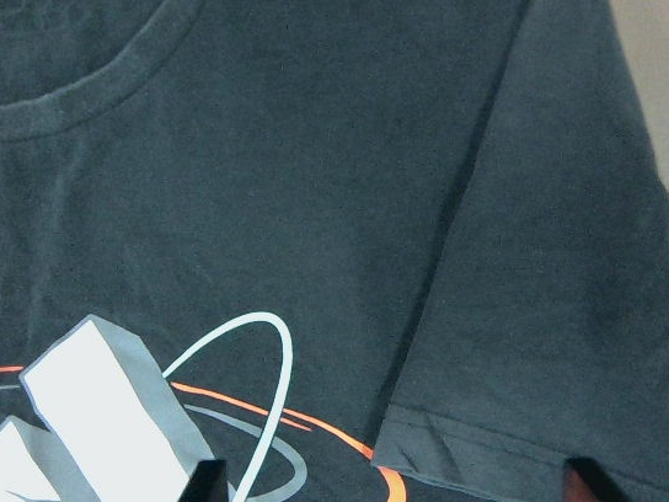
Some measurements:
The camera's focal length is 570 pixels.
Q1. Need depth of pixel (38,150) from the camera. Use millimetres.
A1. 244 millimetres.

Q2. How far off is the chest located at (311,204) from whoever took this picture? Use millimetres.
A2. 233 millimetres.

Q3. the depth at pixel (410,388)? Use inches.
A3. 8.5 inches.

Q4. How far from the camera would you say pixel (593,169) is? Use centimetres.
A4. 22.1 centimetres.

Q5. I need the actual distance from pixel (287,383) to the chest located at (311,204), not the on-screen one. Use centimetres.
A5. 7.3 centimetres.

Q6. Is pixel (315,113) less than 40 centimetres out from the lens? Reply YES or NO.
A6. YES.

